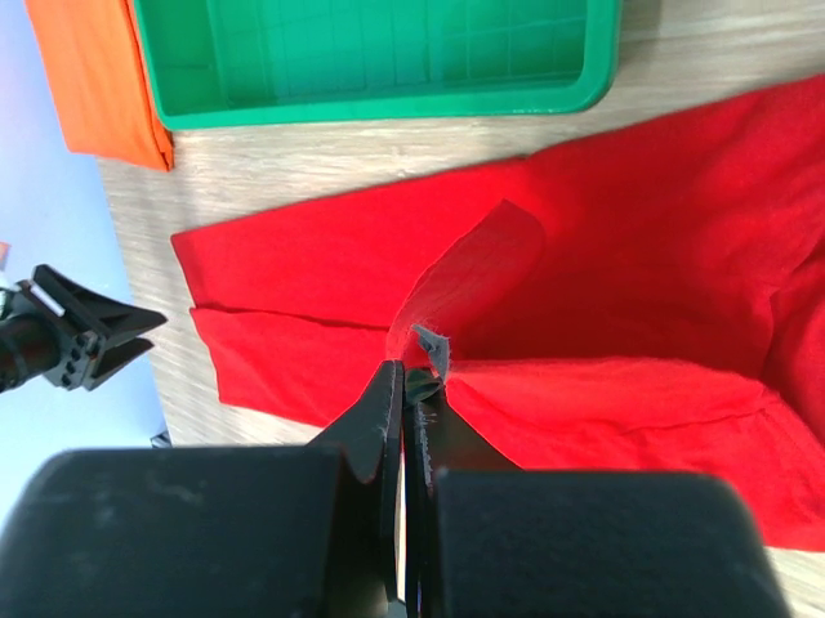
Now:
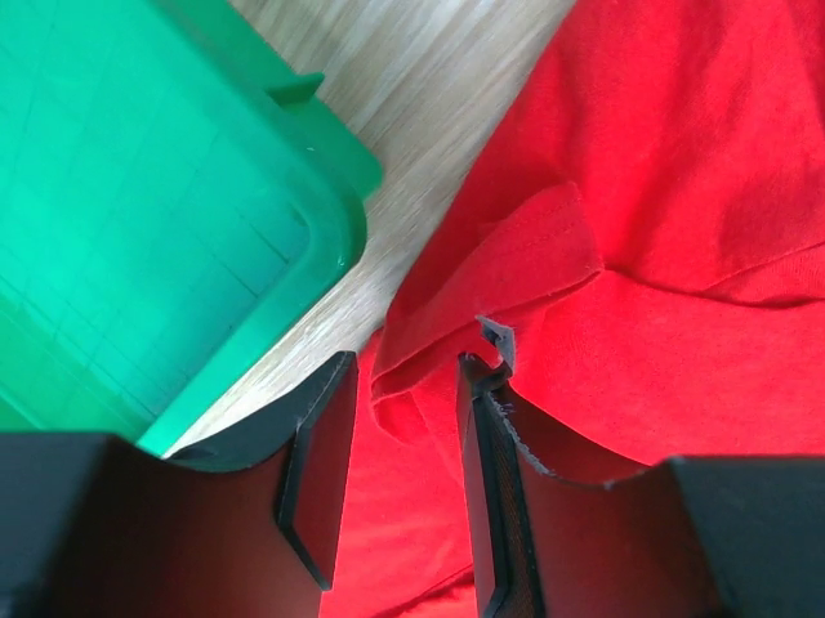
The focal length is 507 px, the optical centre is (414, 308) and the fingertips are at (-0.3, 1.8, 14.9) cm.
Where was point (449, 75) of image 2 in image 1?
[698, 57]
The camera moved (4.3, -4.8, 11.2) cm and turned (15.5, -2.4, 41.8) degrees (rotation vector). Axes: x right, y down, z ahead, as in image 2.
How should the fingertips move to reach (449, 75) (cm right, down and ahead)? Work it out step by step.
Same point in image 1: (698, 57)
Lens distortion: small
With the camera's turn undone = (698, 57) rotated by (-15.5, 2.4, -41.8) degrees = (516, 85)
Parallax in x = 516 − 449 = 67 px
Pixels from centre = 516 − 414 = 102 px
Depth = (focal length × move right − pixels from centre × move ahead) ÷ parallax = (507 × 4.3 − 102 × 11.2) ÷ 67 = (2180.1 − 1142.4) ÷ 67 = 1037.7 ÷ 67 = 15.5 cm
Right of the camera = (x − centre x) × depth ÷ focal length = (449 − 414) × 15.5 ÷ 507 = 1.1 cm
Down from the camera = (y − centre y) × depth ÷ focal length = (75 − 308) × 15.5 ÷ 507 = -7.1 cm
From the fingertips = (right, down, depth) − fingertips = (1.1, -7.1, 15.5) − (-0.3, 1.8, 14.9) = (1.4, -8.9, 0.6) cm
Would the fingertips close on that exact spot? no
